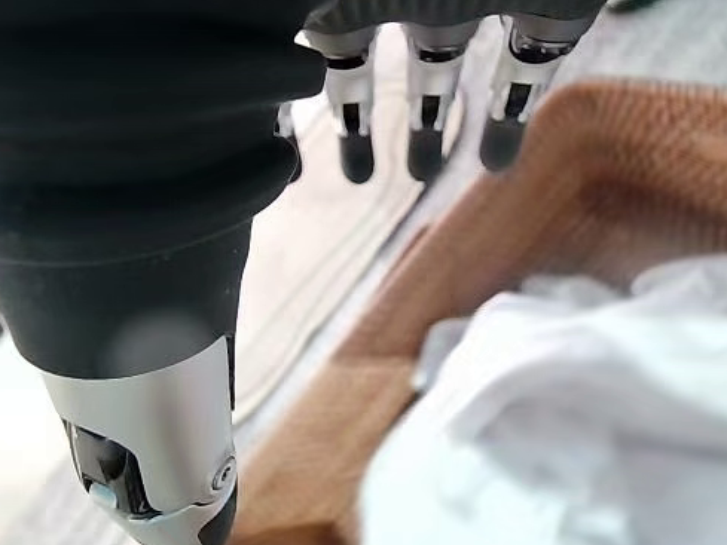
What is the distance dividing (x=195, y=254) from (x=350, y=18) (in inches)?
2.70

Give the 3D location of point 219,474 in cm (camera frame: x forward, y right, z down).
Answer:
(7.8, -2.4, 3.4)

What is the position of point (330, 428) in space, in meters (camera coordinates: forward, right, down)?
(0.321, -0.022, 0.109)

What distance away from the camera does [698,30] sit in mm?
510

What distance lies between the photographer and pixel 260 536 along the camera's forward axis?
28.9 centimetres

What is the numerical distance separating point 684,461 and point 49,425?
122.4 cm

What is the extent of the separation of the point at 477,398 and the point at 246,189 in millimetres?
193

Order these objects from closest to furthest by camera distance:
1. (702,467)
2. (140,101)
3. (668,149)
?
(140,101), (702,467), (668,149)

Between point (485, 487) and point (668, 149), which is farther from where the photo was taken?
point (668, 149)

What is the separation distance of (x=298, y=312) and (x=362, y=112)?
0.579m

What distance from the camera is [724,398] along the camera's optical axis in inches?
8.09

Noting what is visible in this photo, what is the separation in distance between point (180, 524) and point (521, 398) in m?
0.181

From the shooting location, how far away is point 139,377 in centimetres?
6.2

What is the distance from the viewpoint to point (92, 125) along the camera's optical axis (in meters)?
0.046

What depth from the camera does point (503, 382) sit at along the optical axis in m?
0.221

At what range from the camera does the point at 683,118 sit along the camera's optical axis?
28.9cm

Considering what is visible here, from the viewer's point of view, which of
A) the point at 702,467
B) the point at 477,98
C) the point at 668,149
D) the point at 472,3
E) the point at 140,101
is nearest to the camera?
the point at 140,101

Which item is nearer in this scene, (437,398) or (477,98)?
(437,398)

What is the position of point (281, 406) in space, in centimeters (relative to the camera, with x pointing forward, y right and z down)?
(64.3, -11.1, 18.6)

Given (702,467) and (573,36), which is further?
(702,467)

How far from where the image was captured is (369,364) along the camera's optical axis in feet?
1.046

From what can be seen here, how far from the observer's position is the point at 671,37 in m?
0.525
